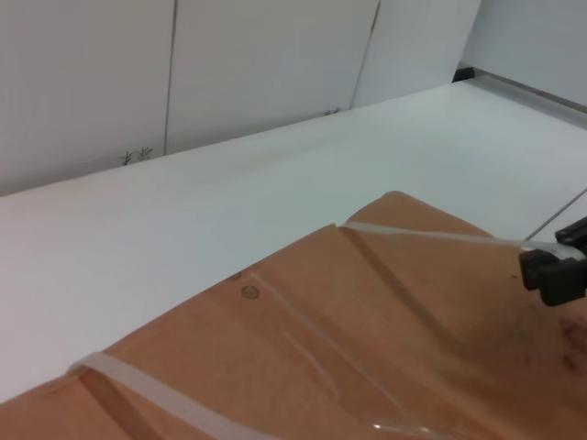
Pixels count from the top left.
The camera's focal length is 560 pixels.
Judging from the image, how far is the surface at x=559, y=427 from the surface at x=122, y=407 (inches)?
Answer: Straight line: 12.7 in.
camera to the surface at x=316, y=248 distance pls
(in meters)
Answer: Around 0.583 m.
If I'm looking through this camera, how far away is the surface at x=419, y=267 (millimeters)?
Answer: 579 mm from the camera.
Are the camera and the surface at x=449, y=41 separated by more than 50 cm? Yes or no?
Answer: yes
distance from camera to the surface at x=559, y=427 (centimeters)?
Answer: The surface at x=559, y=427 sits about 42.7 cm away.
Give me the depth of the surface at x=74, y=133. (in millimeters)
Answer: It's 624 mm away.
